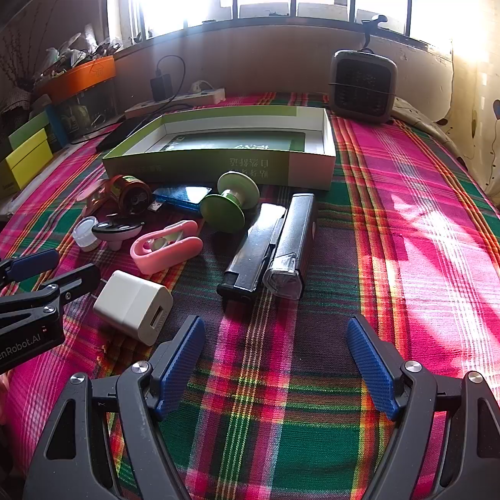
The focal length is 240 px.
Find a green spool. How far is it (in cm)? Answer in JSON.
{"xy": [221, 210], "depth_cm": 15.0}
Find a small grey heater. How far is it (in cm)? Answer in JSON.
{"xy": [362, 84], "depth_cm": 29.7}
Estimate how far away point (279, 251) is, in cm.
12.3
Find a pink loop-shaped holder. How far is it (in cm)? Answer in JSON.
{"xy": [150, 261], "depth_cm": 13.3}
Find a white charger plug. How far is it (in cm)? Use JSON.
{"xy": [133, 304], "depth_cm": 10.6}
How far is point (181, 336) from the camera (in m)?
0.092
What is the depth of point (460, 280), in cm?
13.6
